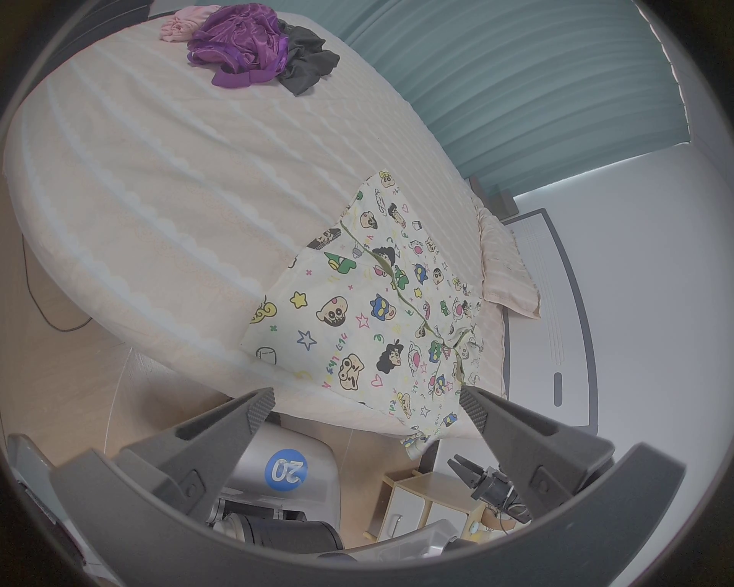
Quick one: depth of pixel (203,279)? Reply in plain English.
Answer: Pixel (203,279) has a depth from the camera of 166 millimetres.
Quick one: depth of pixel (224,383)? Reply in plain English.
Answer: Pixel (224,383) has a depth from the camera of 173 millimetres.
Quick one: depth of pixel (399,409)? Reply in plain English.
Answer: Pixel (399,409) has a depth from the camera of 301 millimetres.
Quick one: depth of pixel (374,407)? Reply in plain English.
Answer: Pixel (374,407) has a depth from the camera of 274 millimetres.
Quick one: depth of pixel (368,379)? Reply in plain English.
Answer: Pixel (368,379) has a depth from the camera of 275 millimetres.
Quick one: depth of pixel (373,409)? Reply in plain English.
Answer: Pixel (373,409) has a depth from the camera of 277 millimetres.
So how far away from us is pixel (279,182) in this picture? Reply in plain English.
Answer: Pixel (279,182) appears at a camera distance of 244 millimetres.
